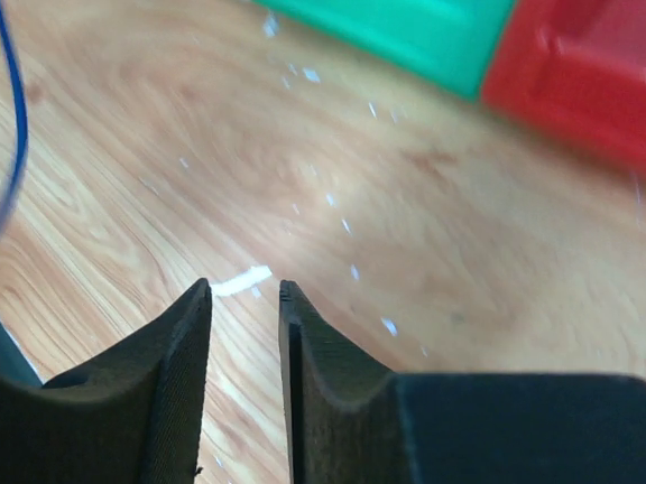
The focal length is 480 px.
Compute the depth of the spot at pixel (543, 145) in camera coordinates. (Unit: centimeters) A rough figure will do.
20 centimeters
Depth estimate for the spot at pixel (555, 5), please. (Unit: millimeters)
150 millimeters
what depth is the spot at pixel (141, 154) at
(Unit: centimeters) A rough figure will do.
26 centimeters
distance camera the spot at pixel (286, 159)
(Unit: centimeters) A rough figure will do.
23 centimeters
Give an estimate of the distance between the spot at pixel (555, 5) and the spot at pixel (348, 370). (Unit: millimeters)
132 millimeters
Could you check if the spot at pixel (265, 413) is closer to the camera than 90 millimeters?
No
